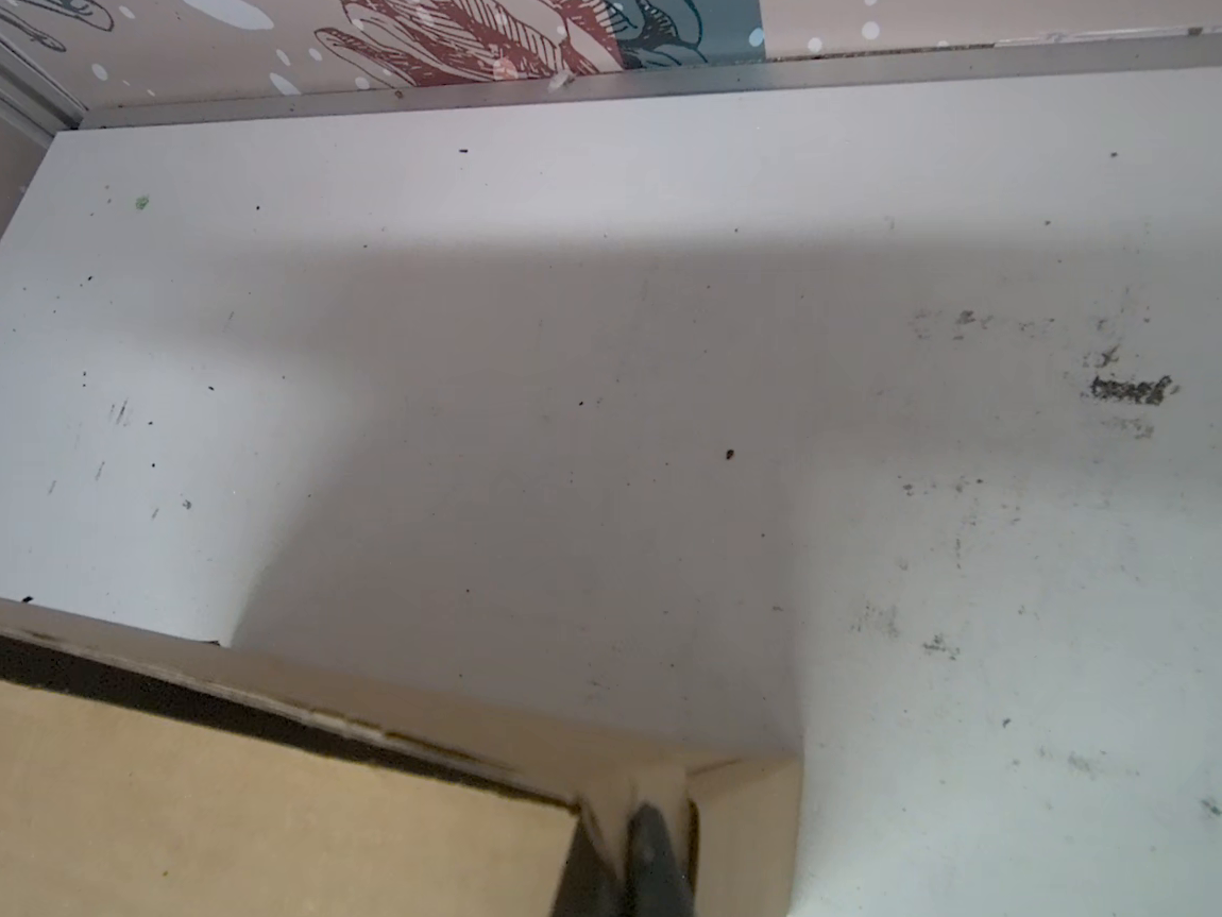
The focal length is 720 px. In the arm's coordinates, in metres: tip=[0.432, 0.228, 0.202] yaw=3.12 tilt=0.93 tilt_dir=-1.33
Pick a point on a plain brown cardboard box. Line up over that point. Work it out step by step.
Plain brown cardboard box: at (295, 872)
Spot straight below the gripper: (777, 804)
Error right in the picture ≈ -0.072 m
Error up in the picture ≈ -0.008 m
Picture right, in the arm's axes = (cos(yaw), sin(yaw)) = (cos(3.12), sin(3.12)) = (-1.000, 0.022)
Picture up, in the arm's axes = (-sin(yaw), cos(yaw)) = (-0.022, -1.000)
Move = error right · picture right + error up · picture up = -0.072 · (-1.000, 0.022) + (-0.008) · (-0.022, -1.000) = (0.072, 0.006) m
Target = tip + move = (0.432, 0.228) + (0.072, 0.006) = (0.504, 0.234) m
Length of the move = √(0.072² + 0.006²) = 0.072 m
Lined up before moving (within 0.02 m)? 0.072 ≥ 0.02, so no
